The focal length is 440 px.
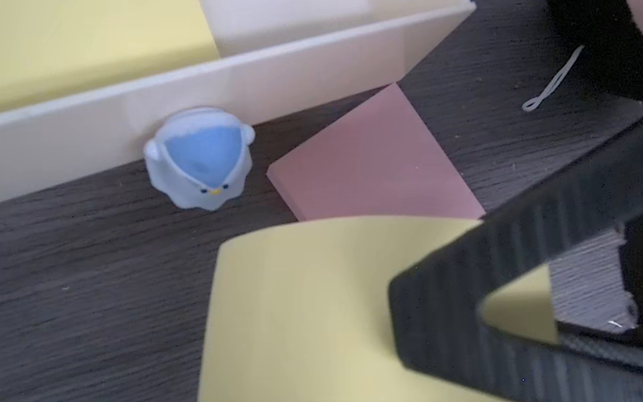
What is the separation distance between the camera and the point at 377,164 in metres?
0.211

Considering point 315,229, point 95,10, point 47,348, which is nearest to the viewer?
point 315,229

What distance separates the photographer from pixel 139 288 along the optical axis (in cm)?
17.6

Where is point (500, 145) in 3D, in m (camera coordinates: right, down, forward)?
(0.099, -0.028, 0.242)

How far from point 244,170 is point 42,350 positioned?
103 millimetres

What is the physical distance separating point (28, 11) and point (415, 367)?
13.6cm

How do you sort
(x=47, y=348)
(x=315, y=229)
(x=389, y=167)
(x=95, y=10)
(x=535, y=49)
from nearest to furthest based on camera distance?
(x=315, y=229) → (x=95, y=10) → (x=47, y=348) → (x=389, y=167) → (x=535, y=49)

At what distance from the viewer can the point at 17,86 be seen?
0.128 m

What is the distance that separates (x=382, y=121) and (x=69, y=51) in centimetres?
13.0

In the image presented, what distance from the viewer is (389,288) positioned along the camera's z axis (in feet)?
0.234

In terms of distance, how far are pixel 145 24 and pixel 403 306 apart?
11.7 centimetres

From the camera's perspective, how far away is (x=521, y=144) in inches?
9.69

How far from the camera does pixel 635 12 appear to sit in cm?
20.8

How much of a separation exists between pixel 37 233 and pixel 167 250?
0.152ft

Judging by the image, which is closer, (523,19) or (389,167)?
(389,167)

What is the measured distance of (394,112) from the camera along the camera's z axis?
0.719 feet

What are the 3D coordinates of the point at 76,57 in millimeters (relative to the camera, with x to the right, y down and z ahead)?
(-68, -37, 134)

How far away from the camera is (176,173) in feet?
0.393

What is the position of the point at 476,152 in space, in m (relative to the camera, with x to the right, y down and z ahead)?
(0.084, -0.024, 0.237)

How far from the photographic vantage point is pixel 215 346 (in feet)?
0.277

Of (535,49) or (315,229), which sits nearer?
(315,229)

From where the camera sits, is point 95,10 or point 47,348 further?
point 47,348

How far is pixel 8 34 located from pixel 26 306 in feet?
0.291
